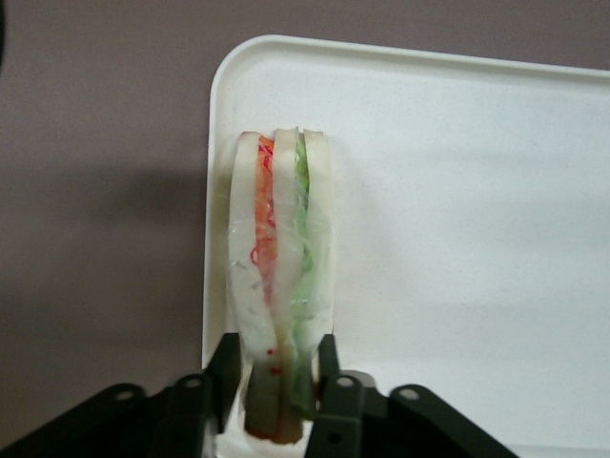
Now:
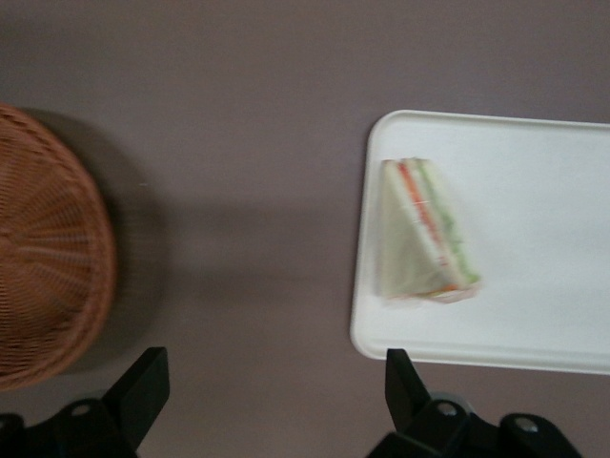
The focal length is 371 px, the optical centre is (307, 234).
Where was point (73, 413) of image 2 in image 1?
on the gripper
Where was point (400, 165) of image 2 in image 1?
[265, 142]
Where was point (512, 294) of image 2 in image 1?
[466, 360]
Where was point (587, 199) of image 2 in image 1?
[593, 206]
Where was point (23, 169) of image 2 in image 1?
out of view
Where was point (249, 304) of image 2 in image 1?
[19, 381]
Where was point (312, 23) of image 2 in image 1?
out of view
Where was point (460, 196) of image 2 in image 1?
[381, 197]
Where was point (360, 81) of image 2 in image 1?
out of view
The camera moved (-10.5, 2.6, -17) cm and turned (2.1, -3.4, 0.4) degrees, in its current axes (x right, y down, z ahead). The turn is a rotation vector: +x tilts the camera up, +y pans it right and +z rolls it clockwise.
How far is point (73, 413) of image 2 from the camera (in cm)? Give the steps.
Match in image 1: it moves with the camera, so can't triangulate
Depth: about 10.0 cm
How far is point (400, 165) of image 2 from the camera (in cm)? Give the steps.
Match in image 1: (265, 142)
Lens distortion: small
Corrected for the turn = (265, 142) rotated by (-2.1, 3.4, -0.4) degrees = (287, 157)
Shift in x = 287 - 400 = -113 px
Pixels from centre = 287 - 307 = -20 px
Depth = (focal length * move right - pixels from centre * move ahead) / shift = (371 * (-10.5) - (-20) * (-17)) / (-113) = (-3895.5 - 340) / (-113) = -4235.5 / (-113) = 37.5 cm
